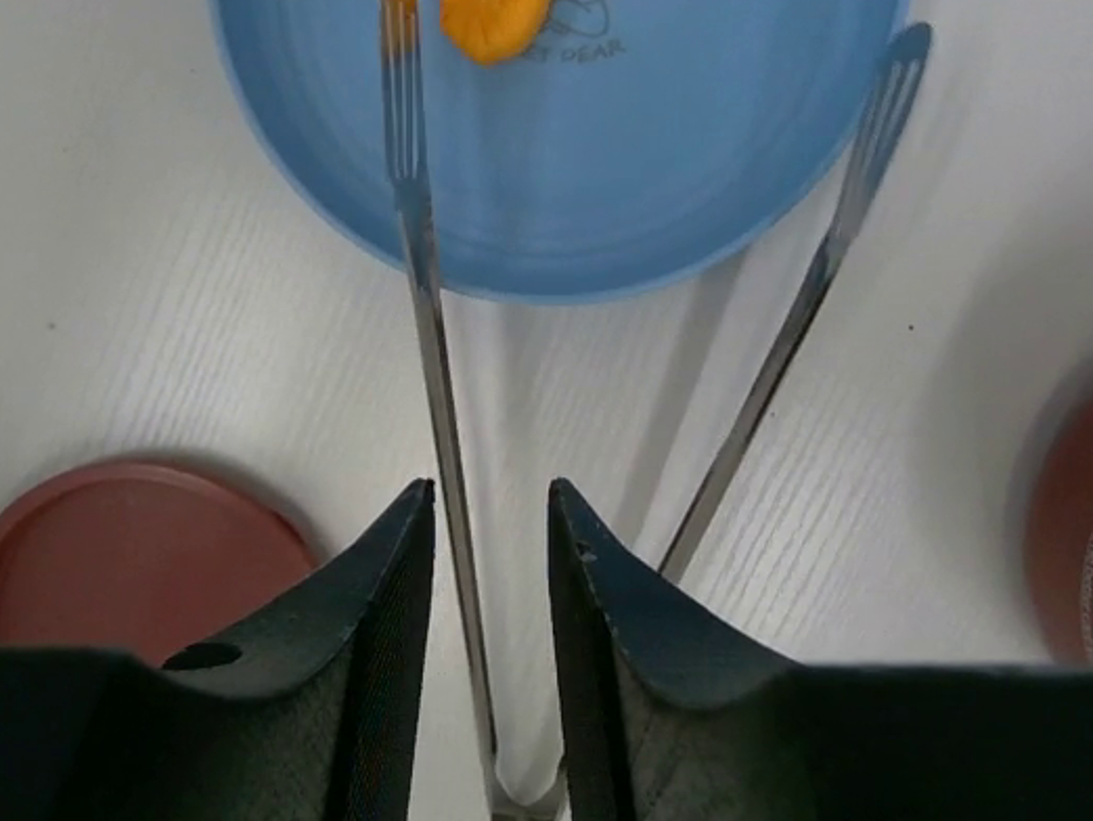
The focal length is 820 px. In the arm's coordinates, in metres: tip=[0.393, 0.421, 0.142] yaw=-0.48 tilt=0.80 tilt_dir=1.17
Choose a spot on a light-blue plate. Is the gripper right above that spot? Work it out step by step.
Light-blue plate: pixel (689, 86)
Spot straight below the gripper: (518, 408)
Offset right in the picture ≈ 0.052 m
Offset up in the picture ≈ 0.103 m
Picture right, in the arm's axes = (cos(yaw), sin(yaw)) = (cos(-0.48), sin(-0.48)) = (0.887, -0.462)
Picture up, in the arm's axes = (-sin(yaw), cos(yaw)) = (0.462, 0.887)
Move = offset right × picture right + offset up × picture up = 0.052 × (0.887, -0.462) + 0.103 × (0.462, 0.887) = (0.094, 0.067) m
Goal = tip + move = (0.393, 0.421) + (0.094, 0.067) = (0.487, 0.488) m
Distance to move = √(0.094² + 0.067²) = 0.115 m
Lined up (within 0.02 m)? 0.115 ≥ 0.02, so no
